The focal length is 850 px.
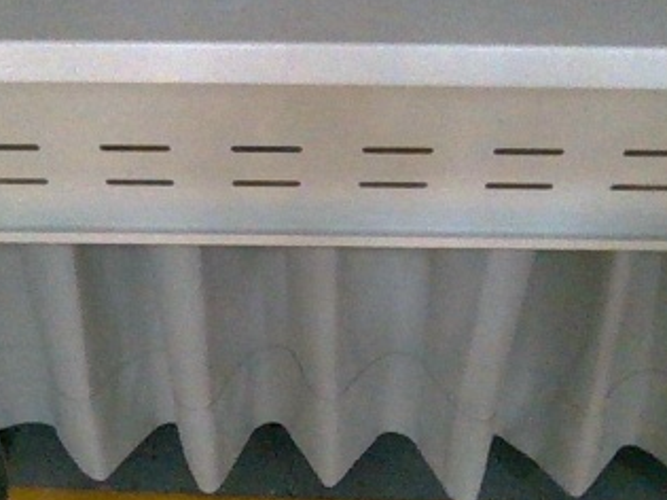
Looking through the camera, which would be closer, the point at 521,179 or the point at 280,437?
the point at 521,179

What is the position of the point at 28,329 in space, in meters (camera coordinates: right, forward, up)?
(-0.276, 0.744, -0.072)

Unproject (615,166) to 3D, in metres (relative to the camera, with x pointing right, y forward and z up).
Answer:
(0.178, 0.555, 0.053)

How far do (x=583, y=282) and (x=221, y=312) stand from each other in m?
0.309

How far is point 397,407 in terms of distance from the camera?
78.8cm

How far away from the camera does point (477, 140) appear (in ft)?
1.766

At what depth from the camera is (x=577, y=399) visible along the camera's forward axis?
77.6 cm

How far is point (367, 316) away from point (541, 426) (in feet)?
0.723

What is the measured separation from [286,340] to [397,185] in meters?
0.257

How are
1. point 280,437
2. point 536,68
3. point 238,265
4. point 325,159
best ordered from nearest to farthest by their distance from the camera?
1. point 536,68
2. point 325,159
3. point 238,265
4. point 280,437

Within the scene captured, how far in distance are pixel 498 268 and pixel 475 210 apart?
123 millimetres

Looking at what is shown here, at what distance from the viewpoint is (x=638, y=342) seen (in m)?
0.773

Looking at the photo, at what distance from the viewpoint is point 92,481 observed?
2.644 ft

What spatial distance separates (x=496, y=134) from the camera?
1.743 feet

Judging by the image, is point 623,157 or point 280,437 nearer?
point 623,157

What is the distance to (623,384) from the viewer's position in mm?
806

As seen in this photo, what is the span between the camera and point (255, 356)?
2.552 feet

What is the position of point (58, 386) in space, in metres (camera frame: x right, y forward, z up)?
(-0.247, 0.739, -0.123)

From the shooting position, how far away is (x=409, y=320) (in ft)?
2.429

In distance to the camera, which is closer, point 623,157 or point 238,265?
point 623,157

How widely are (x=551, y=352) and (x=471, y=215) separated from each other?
269 millimetres

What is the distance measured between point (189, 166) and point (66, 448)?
16.58 inches

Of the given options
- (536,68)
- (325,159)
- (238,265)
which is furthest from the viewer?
(238,265)
